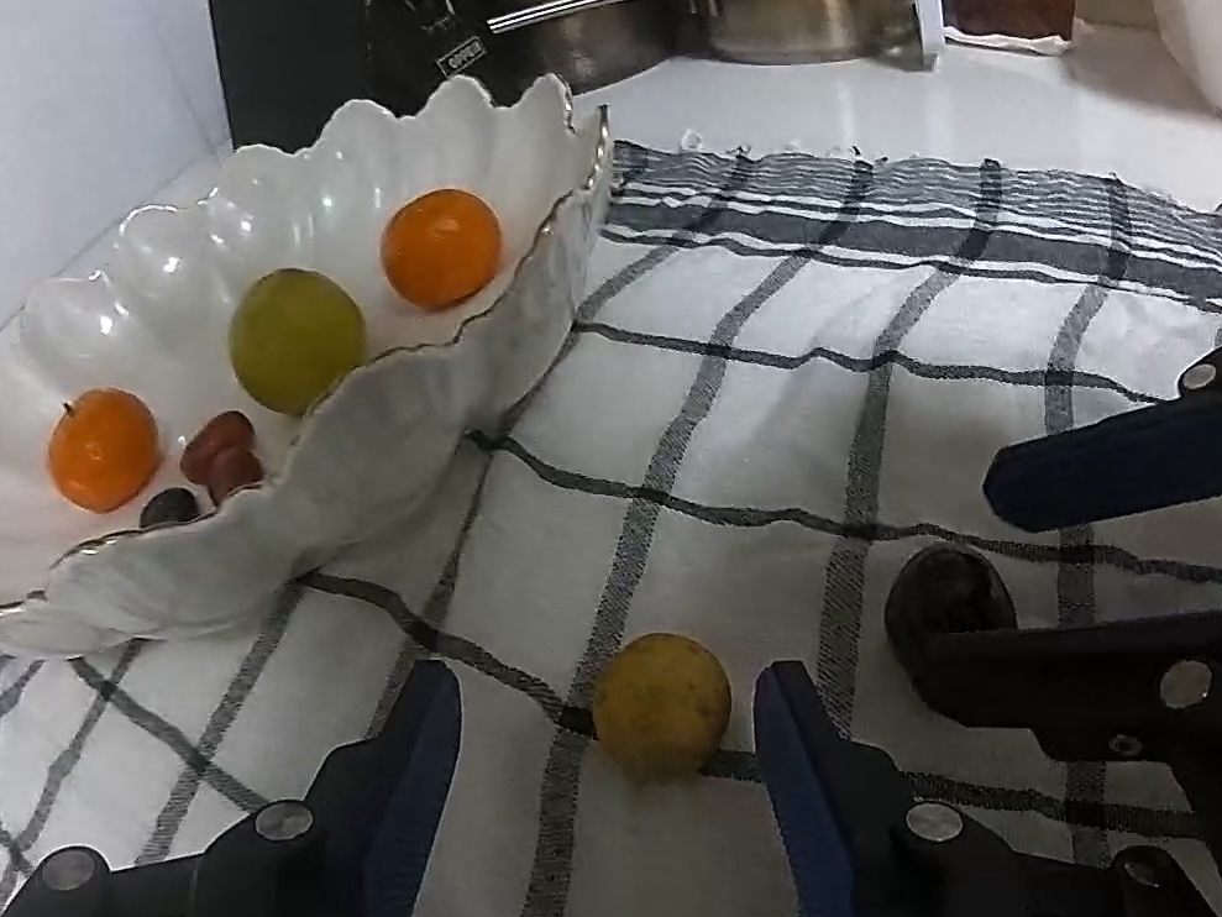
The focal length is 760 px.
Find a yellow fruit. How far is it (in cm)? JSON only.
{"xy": [664, 690], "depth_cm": 13.0}
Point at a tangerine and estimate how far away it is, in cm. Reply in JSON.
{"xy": [444, 244], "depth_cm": 24.8}
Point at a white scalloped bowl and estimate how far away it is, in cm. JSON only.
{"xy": [11, 567], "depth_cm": 19.3}
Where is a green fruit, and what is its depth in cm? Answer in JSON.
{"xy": [293, 333], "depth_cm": 22.1}
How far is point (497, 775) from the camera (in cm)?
14.5
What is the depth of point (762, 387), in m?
0.206
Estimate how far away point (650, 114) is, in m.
0.390
